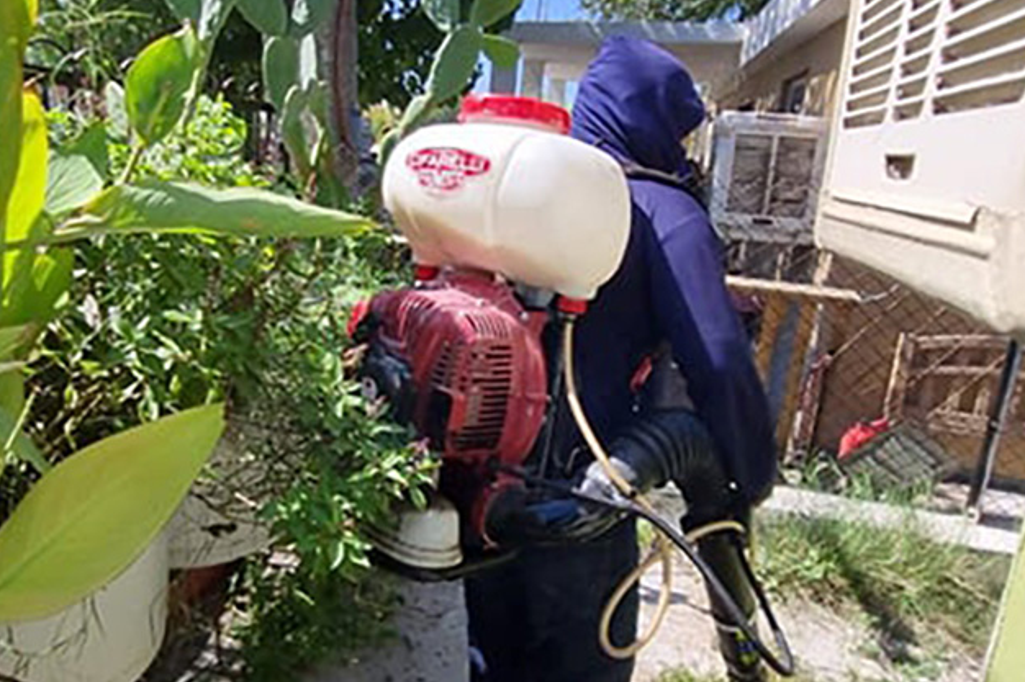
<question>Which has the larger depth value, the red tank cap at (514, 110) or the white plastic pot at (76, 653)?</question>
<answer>Probably the red tank cap.</answer>
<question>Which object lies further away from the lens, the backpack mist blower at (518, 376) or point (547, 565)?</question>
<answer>I think point (547, 565).</answer>
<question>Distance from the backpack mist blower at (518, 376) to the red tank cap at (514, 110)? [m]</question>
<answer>About 0.46 m.</answer>
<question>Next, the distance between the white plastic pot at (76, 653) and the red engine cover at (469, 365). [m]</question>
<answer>It's about 0.67 m.</answer>
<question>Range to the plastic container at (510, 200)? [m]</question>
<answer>About 1.57 m.</answer>
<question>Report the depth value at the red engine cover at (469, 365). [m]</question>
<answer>Looks like 1.57 m.</answer>
